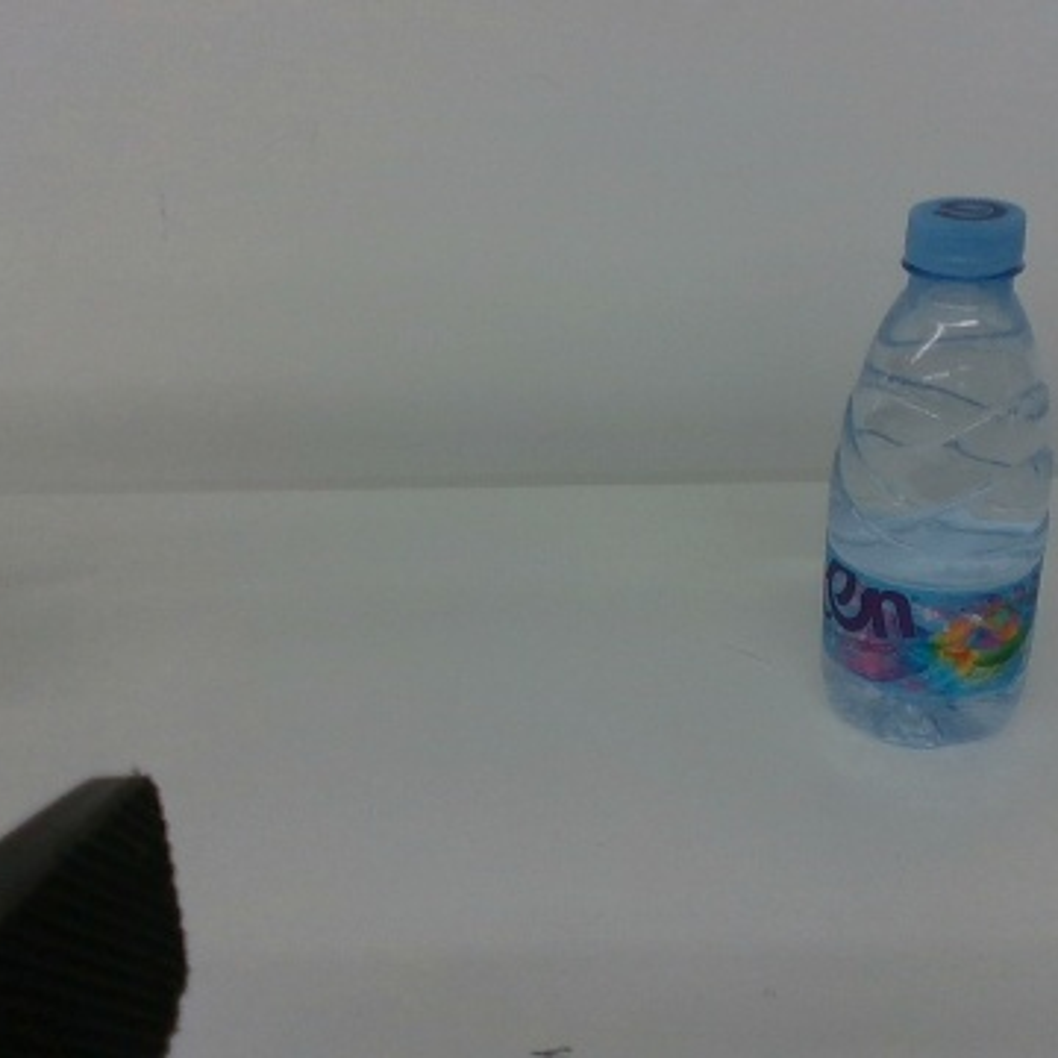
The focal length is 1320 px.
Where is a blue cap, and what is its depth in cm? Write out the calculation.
Position in the image: (968, 233)
Edges: (906, 238), (1024, 238)
Size in the image = 1024 - 906 = 118 px
True size ≈ 3.1 cm
Depth = focal length × true size / size in the image = 1320 × 3.1 / 118 = 34.7 cm
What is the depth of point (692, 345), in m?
0.636
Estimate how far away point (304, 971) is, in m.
0.349
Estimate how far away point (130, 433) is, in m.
0.650
